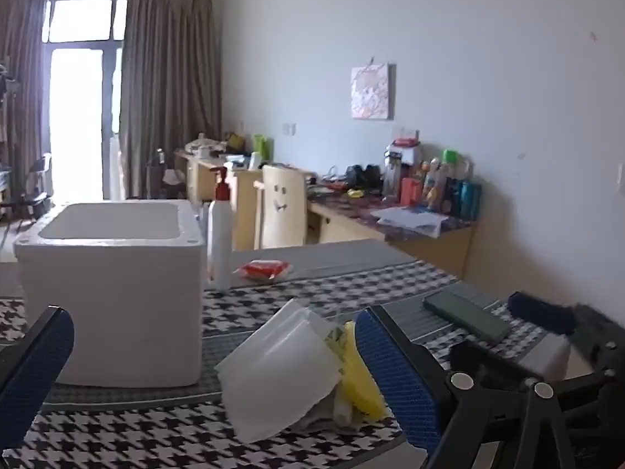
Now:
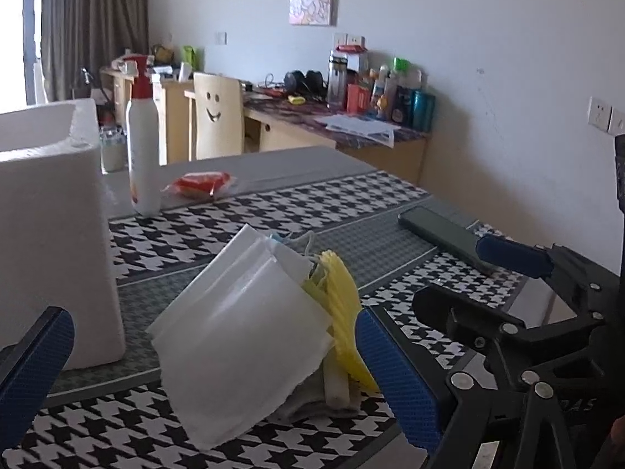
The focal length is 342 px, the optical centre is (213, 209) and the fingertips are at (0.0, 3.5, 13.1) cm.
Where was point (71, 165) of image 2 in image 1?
[183, 254]
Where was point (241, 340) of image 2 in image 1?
[278, 373]
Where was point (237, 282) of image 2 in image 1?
[279, 337]
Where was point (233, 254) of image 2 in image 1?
[279, 319]
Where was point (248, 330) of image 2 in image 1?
[282, 368]
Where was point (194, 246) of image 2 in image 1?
[255, 316]
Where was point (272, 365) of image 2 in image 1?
[298, 391]
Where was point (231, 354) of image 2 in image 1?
[270, 382]
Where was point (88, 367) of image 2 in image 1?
[169, 387]
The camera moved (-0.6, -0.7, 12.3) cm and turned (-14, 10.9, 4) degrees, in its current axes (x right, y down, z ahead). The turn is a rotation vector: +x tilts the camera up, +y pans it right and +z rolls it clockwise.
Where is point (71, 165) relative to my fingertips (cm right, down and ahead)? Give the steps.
Match in image 1: (183, 254)
Lens distortion: too large to triangulate
Estimated depth ≈ 15.7 cm
Right of the camera ≈ -7.0 cm
Down from the camera ≈ -2.1 cm
Offset = (right, down, depth) - fingertips = (-7.0, -2.1, 15.7) - (0.0, 3.5, 13.1) = (-7.0, -5.6, 2.6) cm
Between the fingers? no
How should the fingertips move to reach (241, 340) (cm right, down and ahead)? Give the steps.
Match in image 1: (278, 373)
Lens distortion: too large to triangulate
Estimated depth ≈ 20.5 cm
Right of the camera ≈ 1.8 cm
Down from the camera ≈ 8.3 cm
Offset = (right, down, depth) - fingertips = (1.8, 8.3, 20.5) - (0.0, 3.5, 13.1) = (1.8, 4.8, 7.4) cm
Between the fingers? no
